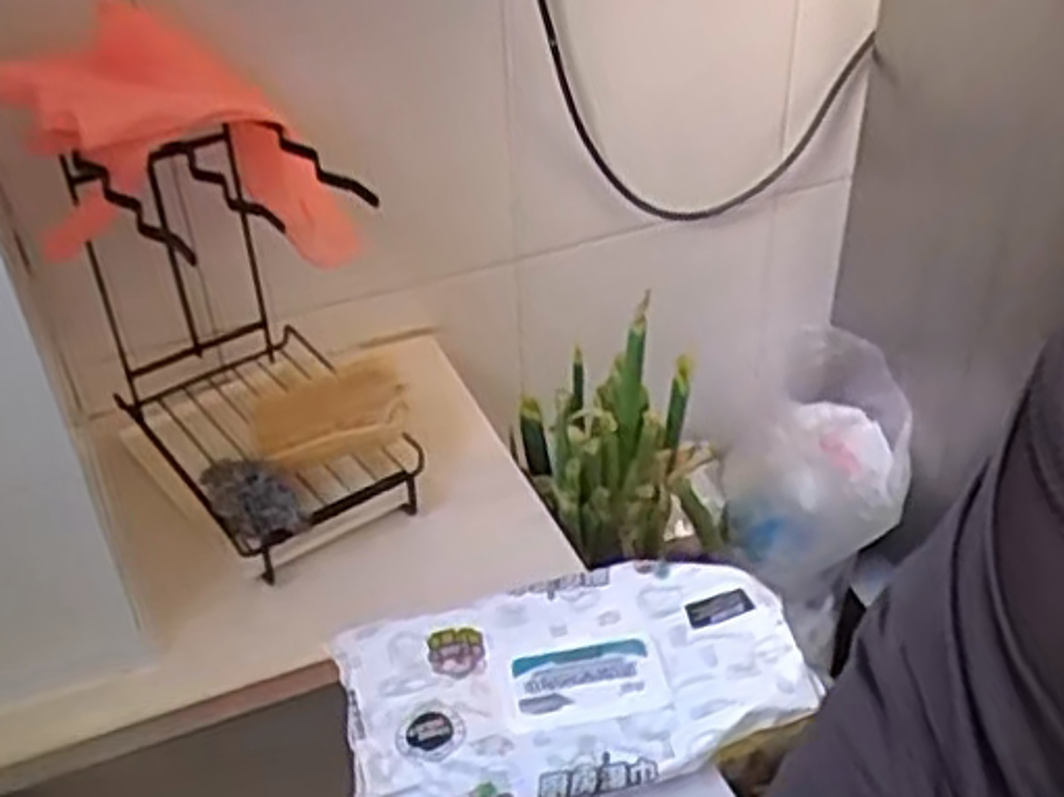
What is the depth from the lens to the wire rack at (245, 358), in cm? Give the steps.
Edges: (73, 152), (306, 533)
True size parallel to the image plane ≈ 28.7 cm
Size in pixels = √((306 − 73)² + (533 − 152)²) = 447 px
Focal length ≈ 1240 px
Distance = focal length × true size / size in pixels = 1240 × 28.7 / 447 = 79.6 cm
